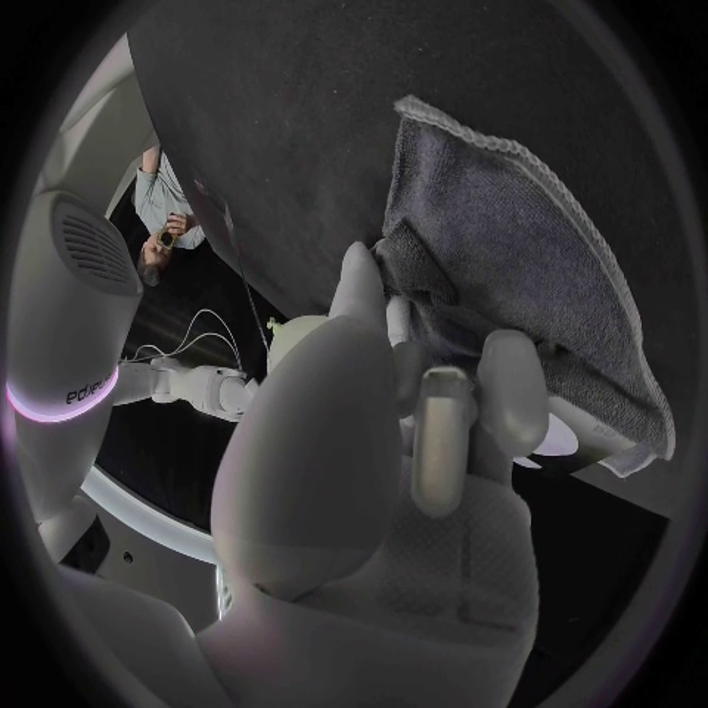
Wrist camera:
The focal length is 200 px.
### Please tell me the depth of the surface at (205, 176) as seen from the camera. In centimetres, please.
approx. 15.4 centimetres

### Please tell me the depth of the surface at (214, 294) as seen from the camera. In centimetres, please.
approx. 100.8 centimetres

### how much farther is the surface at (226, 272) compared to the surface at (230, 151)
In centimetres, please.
approx. 92.4 centimetres

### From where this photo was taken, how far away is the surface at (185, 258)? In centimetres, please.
approx. 88.5 centimetres

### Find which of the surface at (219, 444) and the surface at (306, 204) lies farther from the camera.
the surface at (219, 444)

